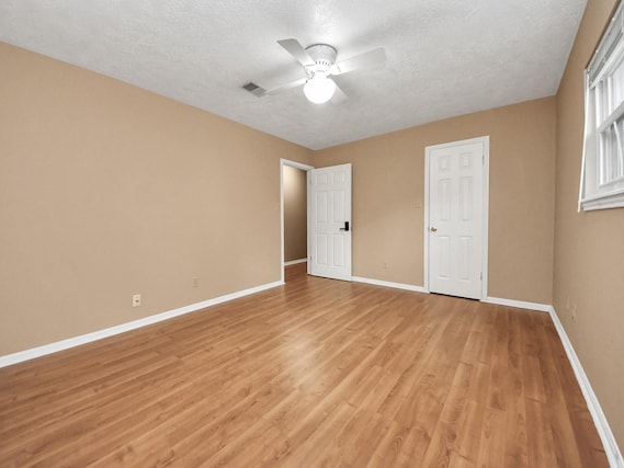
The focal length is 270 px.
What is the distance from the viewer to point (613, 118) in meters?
1.60

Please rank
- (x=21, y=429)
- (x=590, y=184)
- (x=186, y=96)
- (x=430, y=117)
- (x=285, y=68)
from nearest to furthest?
(x=21, y=429)
(x=590, y=184)
(x=285, y=68)
(x=186, y=96)
(x=430, y=117)

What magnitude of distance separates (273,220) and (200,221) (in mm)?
1424

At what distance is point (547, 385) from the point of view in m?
1.93

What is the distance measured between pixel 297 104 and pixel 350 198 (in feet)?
6.83

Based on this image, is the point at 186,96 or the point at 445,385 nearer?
the point at 445,385

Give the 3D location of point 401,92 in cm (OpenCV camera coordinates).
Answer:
(102, -163, 316)

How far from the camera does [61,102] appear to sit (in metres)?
2.31

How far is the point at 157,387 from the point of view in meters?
1.82

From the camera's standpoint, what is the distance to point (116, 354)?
88.9 inches

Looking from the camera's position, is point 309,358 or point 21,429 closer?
point 21,429

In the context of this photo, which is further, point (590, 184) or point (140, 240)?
point (140, 240)

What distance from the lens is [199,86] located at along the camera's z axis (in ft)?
9.39

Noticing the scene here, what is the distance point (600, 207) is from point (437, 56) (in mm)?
1755

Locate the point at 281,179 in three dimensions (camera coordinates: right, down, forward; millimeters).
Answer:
(-568, -977, 4756)

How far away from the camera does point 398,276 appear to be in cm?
456

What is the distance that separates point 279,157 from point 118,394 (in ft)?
12.9

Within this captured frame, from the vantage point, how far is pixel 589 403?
1716 mm

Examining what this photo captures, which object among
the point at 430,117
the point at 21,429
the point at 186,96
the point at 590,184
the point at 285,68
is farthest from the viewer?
the point at 430,117

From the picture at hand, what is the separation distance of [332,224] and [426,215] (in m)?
1.69

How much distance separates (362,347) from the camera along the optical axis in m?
2.44

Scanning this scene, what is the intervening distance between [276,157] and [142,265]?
278 cm

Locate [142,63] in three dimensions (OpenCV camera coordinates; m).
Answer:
(-1.59, -1.59, 2.41)
